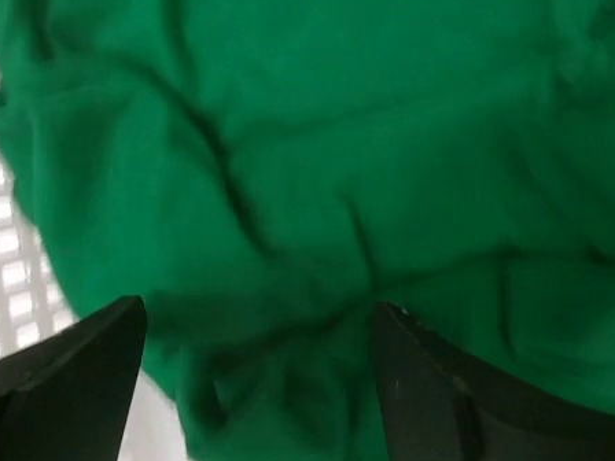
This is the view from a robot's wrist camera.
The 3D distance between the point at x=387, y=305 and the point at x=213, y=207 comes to 61 millimetres.
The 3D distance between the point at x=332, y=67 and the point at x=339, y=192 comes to 35 millimetres.
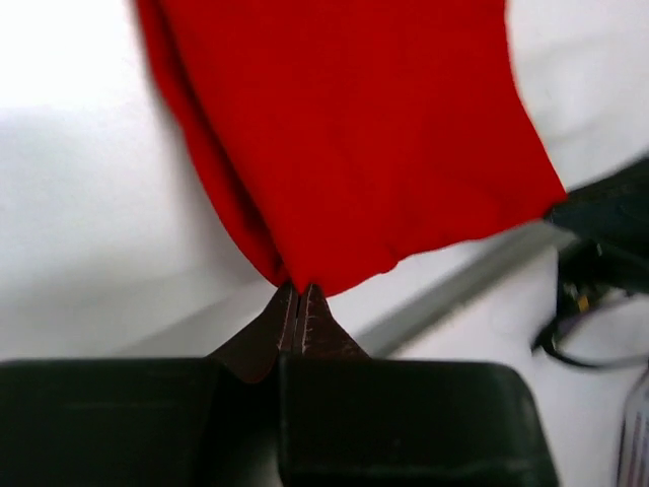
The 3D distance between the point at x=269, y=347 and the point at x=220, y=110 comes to 121 millimetres.
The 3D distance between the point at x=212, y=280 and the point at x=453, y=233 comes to 153 millimetres.
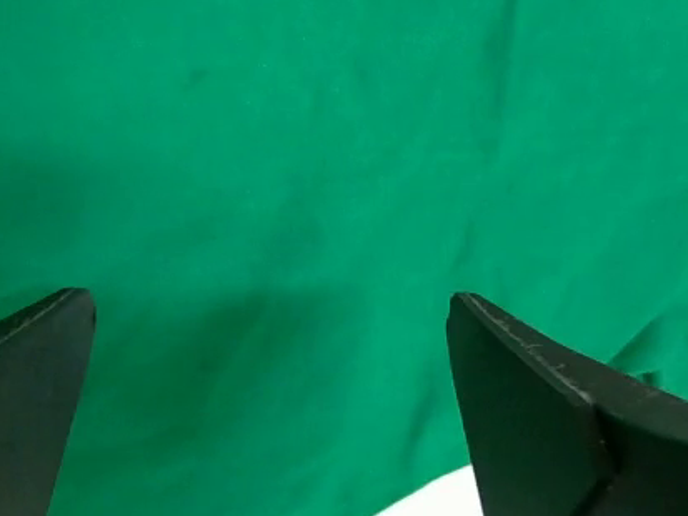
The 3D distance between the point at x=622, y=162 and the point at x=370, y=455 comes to 146 millimetres.
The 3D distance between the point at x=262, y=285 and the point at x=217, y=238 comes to 21 millimetres.
